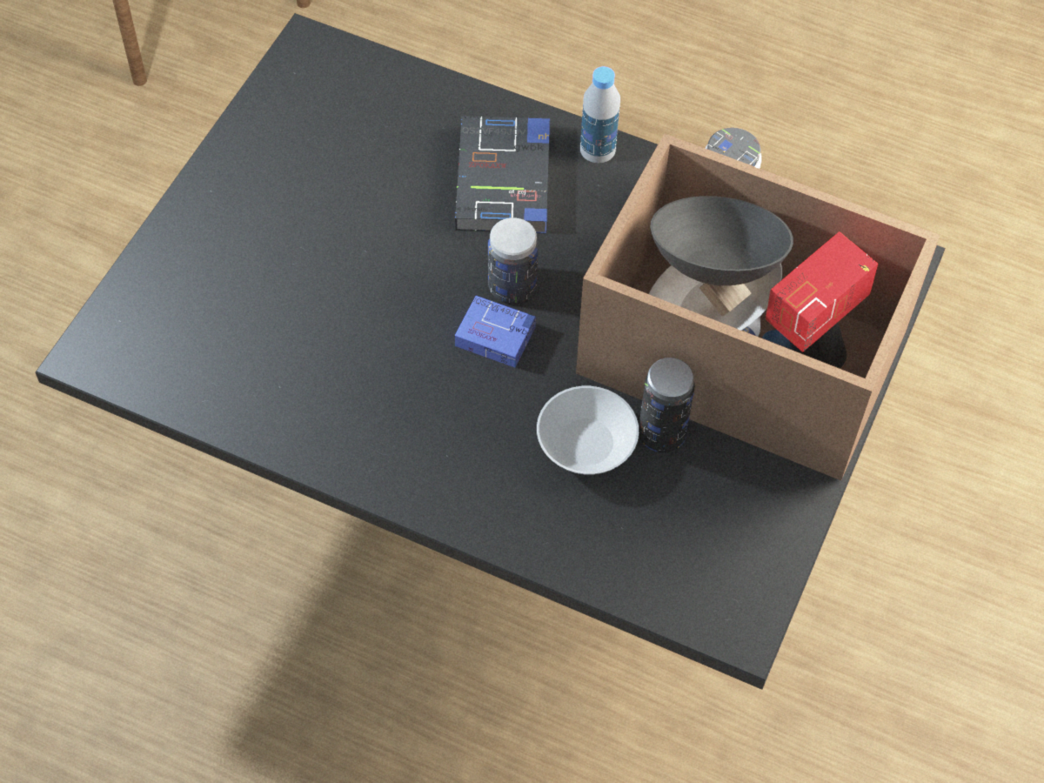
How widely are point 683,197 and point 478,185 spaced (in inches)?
12.11

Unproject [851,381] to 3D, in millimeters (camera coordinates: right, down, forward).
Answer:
(396, -12, 2145)

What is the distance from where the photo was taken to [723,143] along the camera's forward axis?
2.439 metres

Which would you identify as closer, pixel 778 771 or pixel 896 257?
pixel 896 257

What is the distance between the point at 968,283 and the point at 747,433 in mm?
1162

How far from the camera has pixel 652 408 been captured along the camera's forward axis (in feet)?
7.410

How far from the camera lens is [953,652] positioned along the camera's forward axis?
2.935 metres

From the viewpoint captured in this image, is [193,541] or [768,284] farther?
[193,541]

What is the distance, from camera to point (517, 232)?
2385 mm

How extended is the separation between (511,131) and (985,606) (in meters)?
1.149

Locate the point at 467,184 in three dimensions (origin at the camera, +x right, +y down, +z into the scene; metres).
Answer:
(-0.077, -0.294, 2.537)

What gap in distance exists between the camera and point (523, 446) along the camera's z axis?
7.690 ft

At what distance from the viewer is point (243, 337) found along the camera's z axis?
2.428 metres

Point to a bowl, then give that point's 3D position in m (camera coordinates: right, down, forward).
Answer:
[587,430], at (0.087, 0.051, 2.354)

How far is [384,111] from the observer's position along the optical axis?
104.08 inches

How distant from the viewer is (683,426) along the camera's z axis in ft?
7.537

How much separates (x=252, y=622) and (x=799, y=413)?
1.115 metres

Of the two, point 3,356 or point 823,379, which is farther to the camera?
point 3,356

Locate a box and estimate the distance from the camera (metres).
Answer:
(820,291), 2.202 metres
